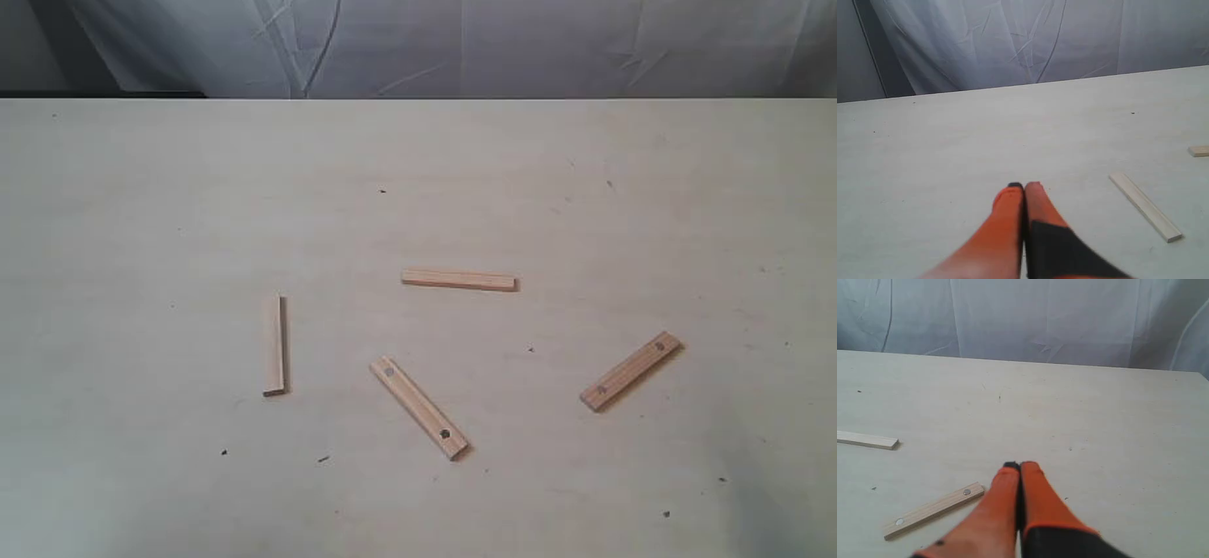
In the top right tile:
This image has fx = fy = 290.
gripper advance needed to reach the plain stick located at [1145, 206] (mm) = 188
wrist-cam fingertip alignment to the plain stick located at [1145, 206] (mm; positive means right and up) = [145, -137]
